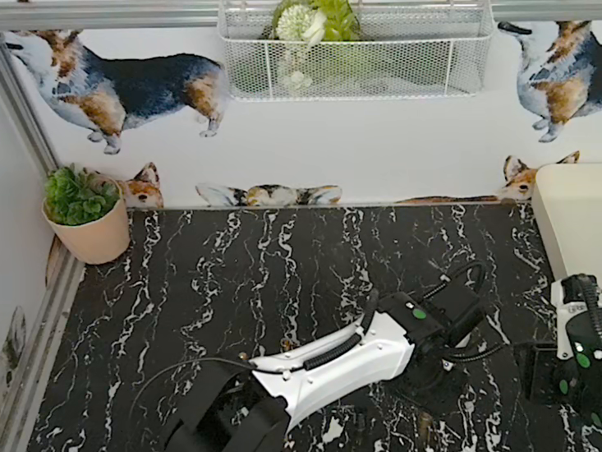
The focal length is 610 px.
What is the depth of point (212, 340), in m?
1.05
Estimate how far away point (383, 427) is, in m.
0.94
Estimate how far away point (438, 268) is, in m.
1.14
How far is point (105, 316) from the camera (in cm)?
108.2
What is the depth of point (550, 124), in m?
1.14
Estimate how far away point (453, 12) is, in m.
0.93
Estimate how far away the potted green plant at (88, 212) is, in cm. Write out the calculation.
True size ≈ 18.2 cm
Endpoints: (65, 165), (111, 259)
Size in the image = √((111 − 65)² + (259 − 165)²) = 105 px
Distance from the camera = focal length × true size ÷ size in the image = 610 × 18.2 ÷ 105 = 105.7 cm
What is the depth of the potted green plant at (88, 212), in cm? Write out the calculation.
True size ≈ 13.0 cm
Endpoints: (53, 229), (122, 195)
Size in the image = √((122 − 53)² + (229 − 195)²) = 77 px
Distance from the camera = focal length × true size ÷ size in the image = 610 × 13.0 ÷ 77 = 103.0 cm
